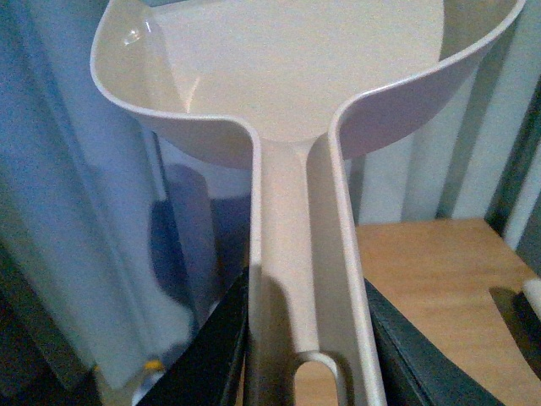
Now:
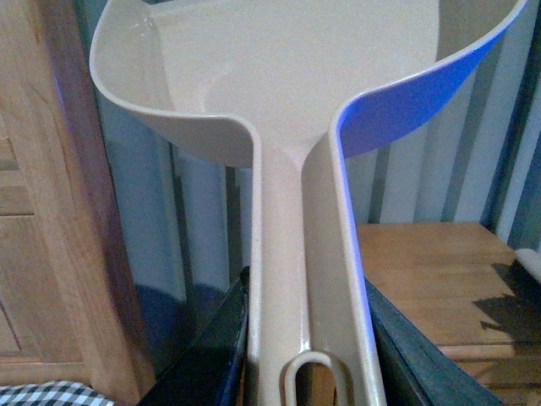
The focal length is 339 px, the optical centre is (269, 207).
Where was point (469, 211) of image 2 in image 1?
[472, 205]
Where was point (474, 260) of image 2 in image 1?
[473, 284]
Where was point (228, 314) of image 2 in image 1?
on the gripper
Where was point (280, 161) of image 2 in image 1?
moved
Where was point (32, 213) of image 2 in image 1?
out of view
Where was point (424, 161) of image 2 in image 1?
[416, 148]
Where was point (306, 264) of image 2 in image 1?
moved
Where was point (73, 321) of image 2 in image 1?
out of view
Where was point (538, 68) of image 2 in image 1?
out of view
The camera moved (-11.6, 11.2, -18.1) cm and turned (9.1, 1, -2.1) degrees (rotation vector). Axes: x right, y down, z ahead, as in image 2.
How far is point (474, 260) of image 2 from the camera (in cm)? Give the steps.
Match in image 1: (473, 284)
Lens distortion: small
Without the rotation = (473, 284) rotated by (-9.1, -1, 2.1) degrees = (471, 350)
Shift in y = 350 - 260 = 90 px
Pixels from centre = 350 - 207 = 143 px
Depth = (focal length · move down - pixels from centre · move ahead) / shift = (339 · 11.2 - 143 · (-18.1)) / 90 = (3796.8 - (-2588.3)) / 90 = 6385.1 / 90 = 70.9 cm
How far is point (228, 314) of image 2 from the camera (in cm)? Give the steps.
Match in image 1: it moves with the camera, so can't triangulate
Depth by eye ≈ 7.5 cm
